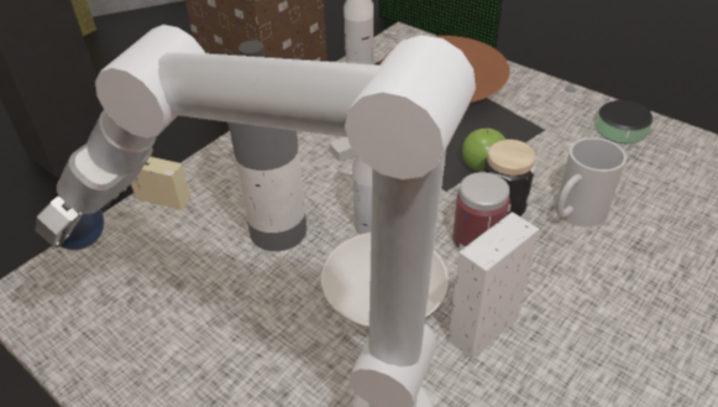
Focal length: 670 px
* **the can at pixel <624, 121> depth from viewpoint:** 1.13m
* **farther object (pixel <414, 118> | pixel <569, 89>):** pixel <569, 89>
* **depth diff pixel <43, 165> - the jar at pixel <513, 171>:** 1.56m
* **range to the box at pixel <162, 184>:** 1.02m
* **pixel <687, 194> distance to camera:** 1.05m
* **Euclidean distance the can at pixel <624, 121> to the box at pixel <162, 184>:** 0.75m
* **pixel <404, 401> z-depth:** 0.66m
